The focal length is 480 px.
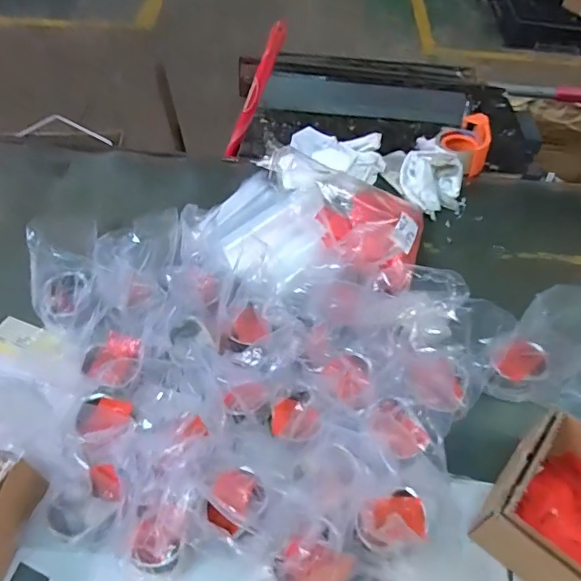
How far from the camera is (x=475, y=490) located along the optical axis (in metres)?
0.55

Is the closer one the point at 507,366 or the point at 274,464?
the point at 274,464

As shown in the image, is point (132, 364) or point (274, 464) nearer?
point (274, 464)

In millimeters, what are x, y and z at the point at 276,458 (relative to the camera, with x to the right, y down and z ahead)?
(-15, 181, 516)

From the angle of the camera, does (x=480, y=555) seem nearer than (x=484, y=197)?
Yes

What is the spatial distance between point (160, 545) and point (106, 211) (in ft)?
1.84

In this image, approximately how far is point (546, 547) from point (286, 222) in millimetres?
532

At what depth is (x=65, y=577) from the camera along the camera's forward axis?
0.48 m

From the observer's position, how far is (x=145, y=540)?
42.9 cm

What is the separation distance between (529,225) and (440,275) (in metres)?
0.36

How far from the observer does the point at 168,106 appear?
3.952 ft

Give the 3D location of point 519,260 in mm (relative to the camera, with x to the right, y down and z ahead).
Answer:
(363, -48, 760)

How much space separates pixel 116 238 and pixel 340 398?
1.093ft

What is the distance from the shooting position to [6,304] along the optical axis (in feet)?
2.27

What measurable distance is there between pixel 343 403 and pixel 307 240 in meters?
0.33

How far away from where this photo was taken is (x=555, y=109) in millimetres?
1262

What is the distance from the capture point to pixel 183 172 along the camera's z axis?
0.87 metres

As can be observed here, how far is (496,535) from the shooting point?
1.793 ft

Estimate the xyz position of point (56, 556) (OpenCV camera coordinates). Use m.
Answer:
(-0.239, 0.271, 0.489)

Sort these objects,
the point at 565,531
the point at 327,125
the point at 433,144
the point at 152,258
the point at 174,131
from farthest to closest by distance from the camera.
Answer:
the point at 174,131
the point at 327,125
the point at 433,144
the point at 152,258
the point at 565,531

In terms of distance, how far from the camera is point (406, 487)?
501mm

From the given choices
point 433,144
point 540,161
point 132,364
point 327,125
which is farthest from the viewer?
point 540,161

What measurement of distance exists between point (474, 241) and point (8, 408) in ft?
2.30
